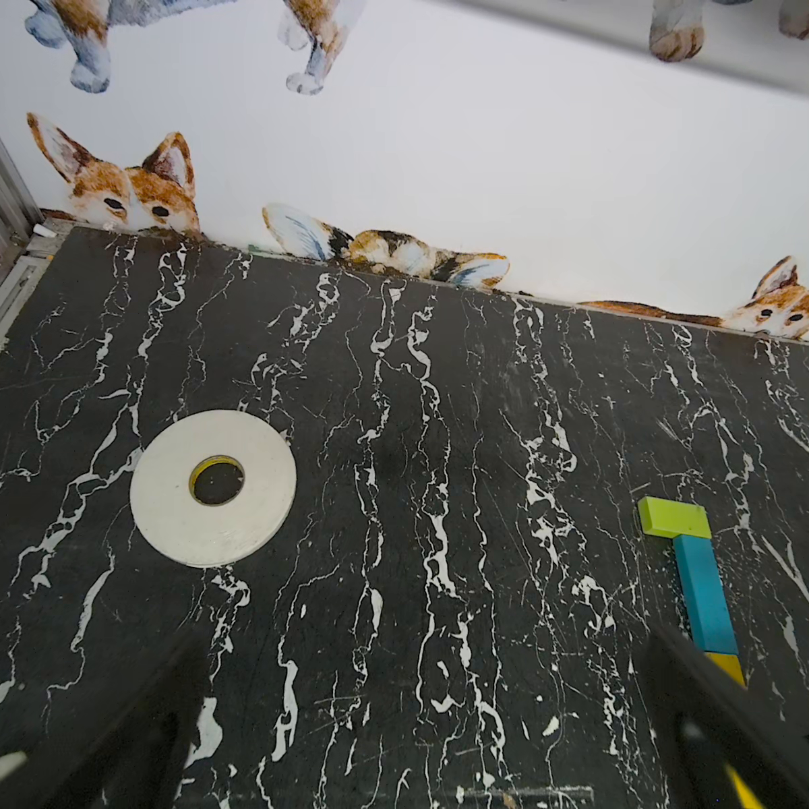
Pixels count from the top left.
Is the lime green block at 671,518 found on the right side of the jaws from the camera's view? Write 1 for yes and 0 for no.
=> 1
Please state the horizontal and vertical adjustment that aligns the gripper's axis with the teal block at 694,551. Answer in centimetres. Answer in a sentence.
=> The alignment correction needed for the teal block at 694,551 in the tool frame is 23.7 cm to the right and 20.8 cm down.
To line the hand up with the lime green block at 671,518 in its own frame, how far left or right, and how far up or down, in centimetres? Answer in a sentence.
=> In the end effector's frame, pointing the fingers straight at the lime green block at 671,518 calls for a shift of 22.5 cm to the right and 19.3 cm down.
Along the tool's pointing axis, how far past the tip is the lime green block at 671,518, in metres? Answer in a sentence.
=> Depth-wise, along the approach, the lime green block at 671,518 lies in front of the fingers by 0.259 m.
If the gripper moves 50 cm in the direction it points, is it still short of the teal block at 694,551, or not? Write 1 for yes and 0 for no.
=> 0
